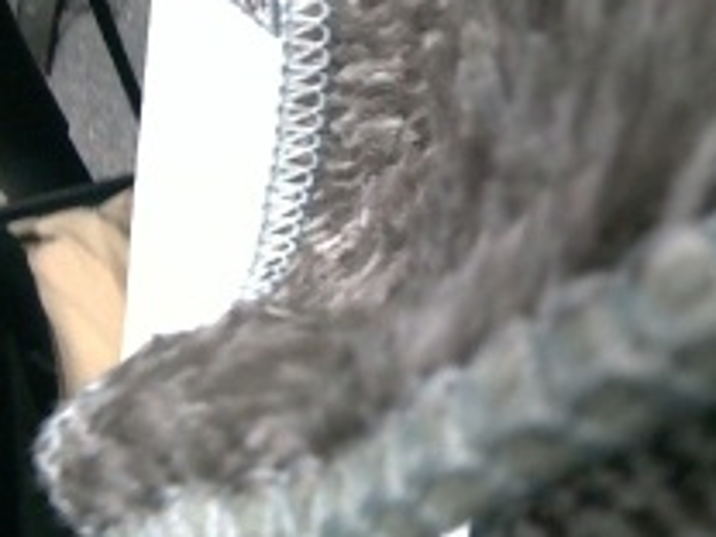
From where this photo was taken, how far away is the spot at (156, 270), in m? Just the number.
0.213
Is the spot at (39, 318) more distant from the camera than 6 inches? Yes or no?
Yes.
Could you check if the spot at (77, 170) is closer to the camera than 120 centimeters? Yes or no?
Yes.
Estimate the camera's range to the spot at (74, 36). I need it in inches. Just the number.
51.7
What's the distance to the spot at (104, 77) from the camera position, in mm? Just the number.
1254
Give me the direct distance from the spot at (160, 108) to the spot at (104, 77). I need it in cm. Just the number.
109.4
